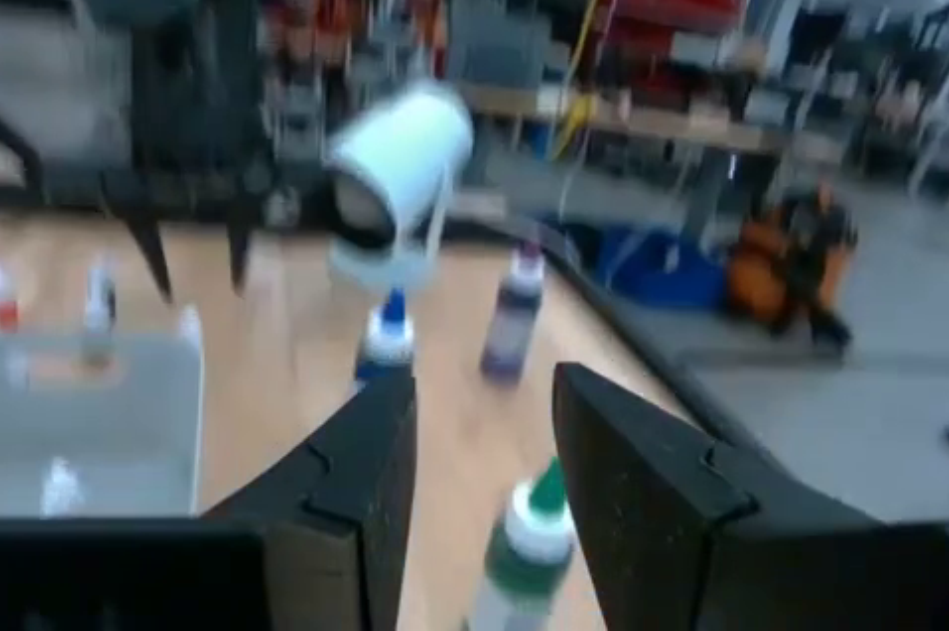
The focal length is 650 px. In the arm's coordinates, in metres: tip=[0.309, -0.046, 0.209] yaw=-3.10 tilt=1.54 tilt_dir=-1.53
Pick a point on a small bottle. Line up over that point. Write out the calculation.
Small bottle: at (533, 532)
Where the gripper would land: below the picture
Gap right in the picture ≈ 0.052 m
Gap up in the picture ≈ 0.101 m
Picture right, in the arm's axes = (cos(yaw), sin(yaw)) = (cos(-3.10), sin(-3.10)) = (-0.999, -0.042)
Picture up, in the arm's axes = (-sin(yaw), cos(yaw)) = (0.042, -0.999)
Move = gap right × picture right + gap up × picture up = 0.052 × (-0.999, -0.042) + 0.101 × (0.042, -0.999) = (-0.048, -0.103) m
Goal = tip + move = (0.309, -0.046) + (-0.048, -0.103) = (0.261, -0.149) m
Distance to move = √((-0.048)² + (-0.103)²) = 0.114 m
Lined up before moving (within 0.02 m)? 0.114 ≥ 0.02, so no
